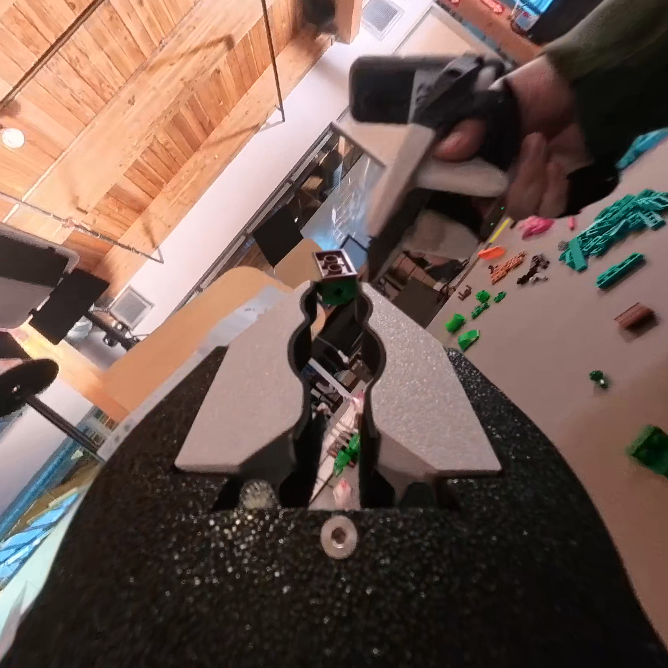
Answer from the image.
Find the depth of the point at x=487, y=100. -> 15.9 centimetres
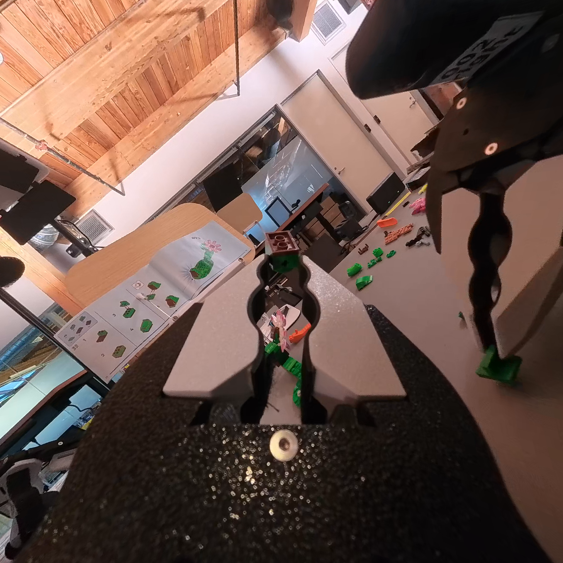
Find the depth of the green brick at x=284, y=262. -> 14.4 centimetres
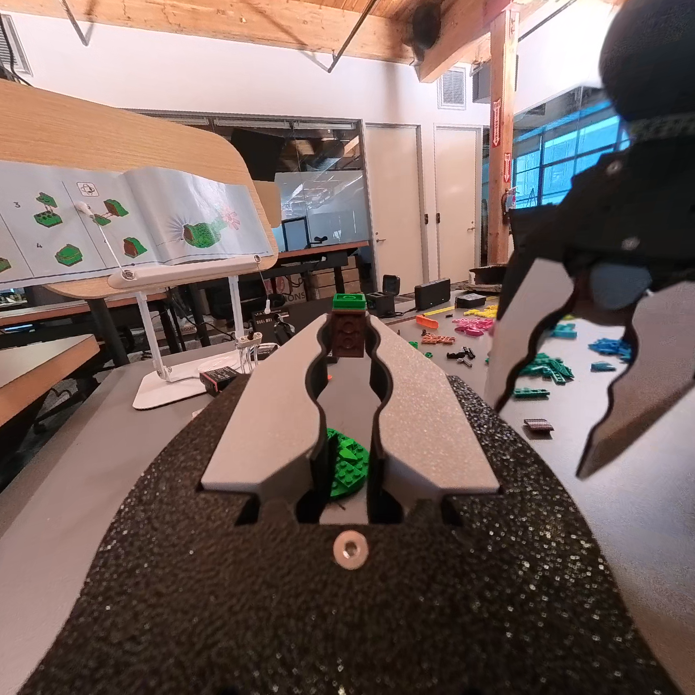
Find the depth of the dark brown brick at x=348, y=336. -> 14.1 centimetres
